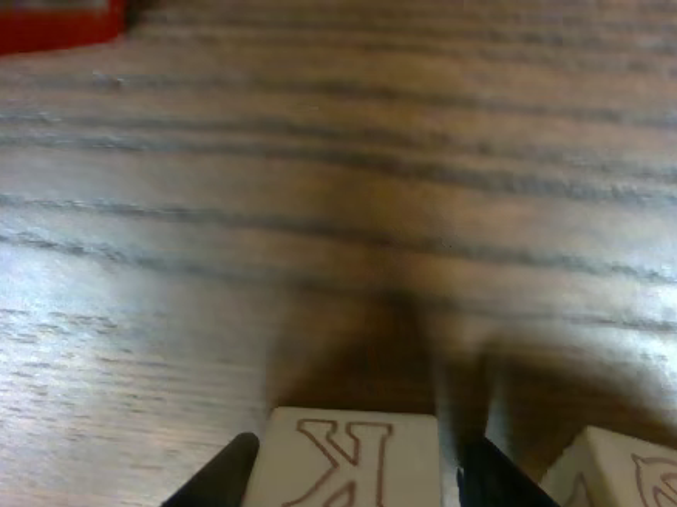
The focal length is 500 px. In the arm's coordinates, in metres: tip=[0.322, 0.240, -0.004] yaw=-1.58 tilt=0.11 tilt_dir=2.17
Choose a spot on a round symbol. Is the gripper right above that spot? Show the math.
Round symbol: at (651, 503)
Spot straight below the gripper: (361, 441)
Offset right in the image ≈ 0.046 m
Offset up in the image ≈ 0.008 m (measured parallel to the ground, though from here the point appears below the landing spot)
Image right, in the arm's axes = (cos(yaw), sin(yaw)) = (cos(-1.58), sin(-1.58)) = (-0.009, -1.000)
Image up, in the arm's axes = (-sin(yaw), cos(yaw)) = (1.000, -0.009)
Move = offset right · image right + offset up · image up = 0.046 · (-0.009, -1.000) + 0.008 · (1.000, -0.009) = (0.008, -0.046) m
New position = tip + move = (0.322, 0.240) + (0.008, -0.046) = (0.330, 0.194) m
Length of the move = √(0.008² + (-0.046)²) = 0.047 m
Lined up (within 0.02 m)? 0.047 ≥ 0.02, so no
